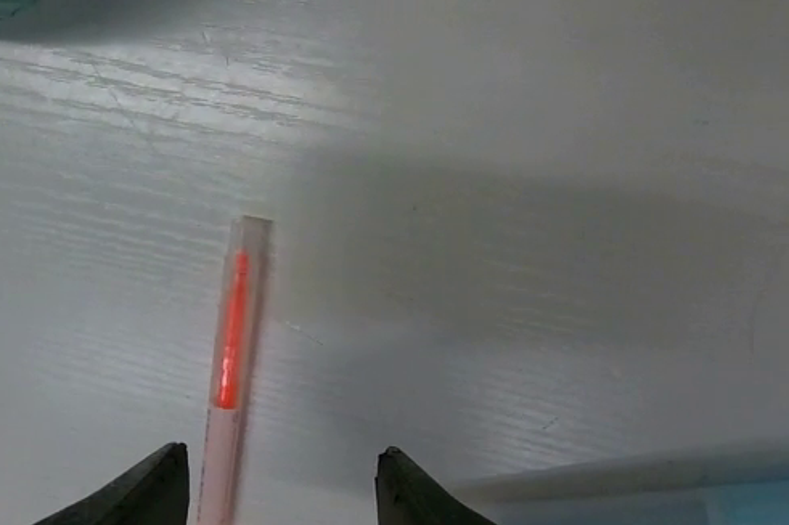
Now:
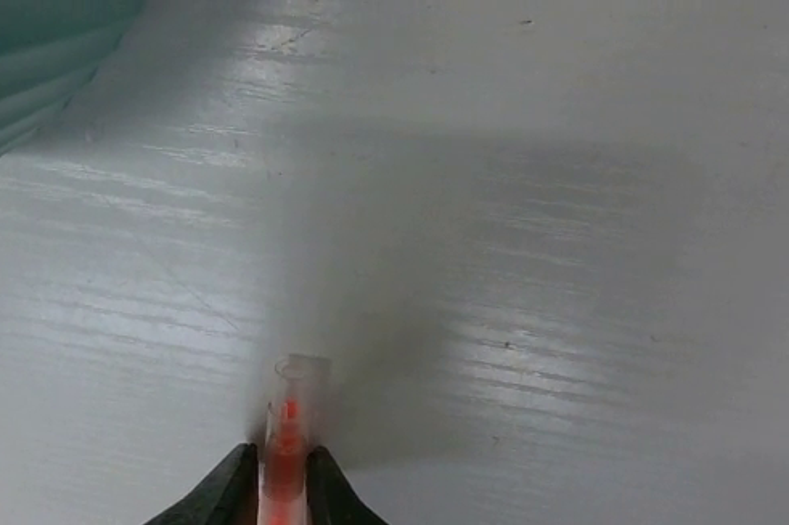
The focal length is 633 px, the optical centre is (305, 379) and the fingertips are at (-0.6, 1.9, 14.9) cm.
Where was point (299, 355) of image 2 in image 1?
[252, 217]
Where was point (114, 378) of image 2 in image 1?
[113, 245]
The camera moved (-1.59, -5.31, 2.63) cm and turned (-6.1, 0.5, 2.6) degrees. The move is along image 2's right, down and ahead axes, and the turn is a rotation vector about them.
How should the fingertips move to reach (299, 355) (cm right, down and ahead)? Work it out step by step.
Match in image 1: (252, 217)
Lens distortion: small
Corrected for the turn = (252, 217) rotated by (6.1, -0.5, -2.6) degrees = (235, 146)
Disparity in y = 146 - 355 = -209 px
Pixels from centre = 146 - 379 = -233 px
Depth = (focal length * move down - pixels from centre * move ahead) / disparity = (633 * (-5.31) - (-233) * 2.63) / (-209) = (-3361.23 - (-612.79)) / (-209) = -2748.44 / (-209) = 13.2 cm
Right of the camera = (x - centre x) * depth / focal length = (299 - 305) * 13.2 / 633 = -0.1 cm
Down from the camera = (y - centre y) * depth / focal length = (355 - 379) * 13.2 / 633 = -0.5 cm
Offset = (right, down, depth) - fingertips = (-0.1, -0.5, 13.2) - (-0.6, 1.9, 14.9) = (0.5, -2.4, -1.7) cm
Between the fingers? no
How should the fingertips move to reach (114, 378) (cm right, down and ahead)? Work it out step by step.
Match in image 1: (113, 245)
Lens distortion: small
Corrected for the turn = (113, 245) rotated by (6.1, -0.5, -2.6) degrees = (94, 182)
Disparity in y = 182 - 378 = -196 px
Pixels from centre = 182 - 379 = -197 px
Depth = (focal length * move down - pixels from centre * move ahead) / disparity = (633 * (-5.31) - (-197) * 2.63) / (-196) = (-3361.23 - (-518.11)) / (-196) = -2843.12 / (-196) = 14.5 cm
Right of the camera = (x - centre x) * depth / focal length = (114 - 305) * 14.5 / 633 = -4.4 cm
Down from the camera = (y - centre y) * depth / focal length = (378 - 379) * 14.5 / 633 = 0.0 cm
Offset = (right, down, depth) - fingertips = (-4.4, 0.0, 14.5) - (-0.6, 1.9, 14.9) = (-3.8, -1.9, -0.4) cm
Between the fingers? maybe
